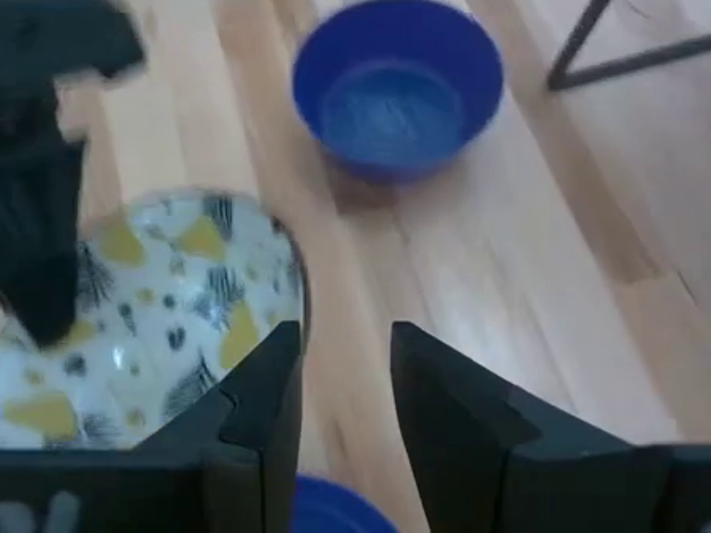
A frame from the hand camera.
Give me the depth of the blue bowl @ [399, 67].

332 mm.

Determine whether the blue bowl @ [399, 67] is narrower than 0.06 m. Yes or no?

No.

